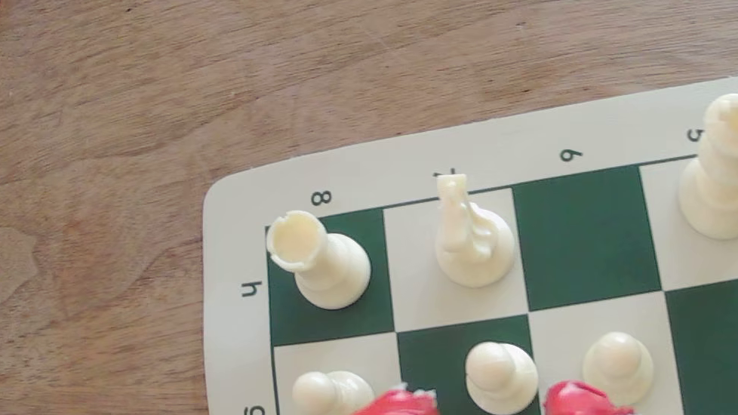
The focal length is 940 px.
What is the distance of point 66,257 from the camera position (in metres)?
0.301

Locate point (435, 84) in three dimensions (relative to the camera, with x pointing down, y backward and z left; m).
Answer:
(-0.038, -0.284, -0.020)

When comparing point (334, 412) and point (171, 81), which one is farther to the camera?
point (171, 81)

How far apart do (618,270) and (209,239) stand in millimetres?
124

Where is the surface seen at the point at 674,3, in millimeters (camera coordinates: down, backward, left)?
(-64, -271, -93)

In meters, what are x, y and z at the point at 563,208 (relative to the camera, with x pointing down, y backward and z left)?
(0.000, -0.259, -0.054)

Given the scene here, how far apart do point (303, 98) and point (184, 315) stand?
7.8cm

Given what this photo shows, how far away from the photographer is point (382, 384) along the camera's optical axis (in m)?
0.256

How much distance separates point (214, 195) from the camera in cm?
29.1

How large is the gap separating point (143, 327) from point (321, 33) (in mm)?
111

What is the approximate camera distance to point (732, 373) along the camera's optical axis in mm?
230

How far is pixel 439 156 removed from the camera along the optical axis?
0.274m

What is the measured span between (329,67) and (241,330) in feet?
0.289

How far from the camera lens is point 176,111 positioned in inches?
12.10

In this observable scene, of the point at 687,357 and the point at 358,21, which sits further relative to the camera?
the point at 358,21

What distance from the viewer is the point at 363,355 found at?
26.0cm

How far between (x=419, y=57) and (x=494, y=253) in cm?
7.0

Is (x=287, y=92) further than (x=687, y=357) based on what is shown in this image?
Yes

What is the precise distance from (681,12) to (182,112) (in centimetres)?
16.5

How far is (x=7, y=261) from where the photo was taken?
1.014ft

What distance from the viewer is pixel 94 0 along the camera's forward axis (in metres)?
0.338
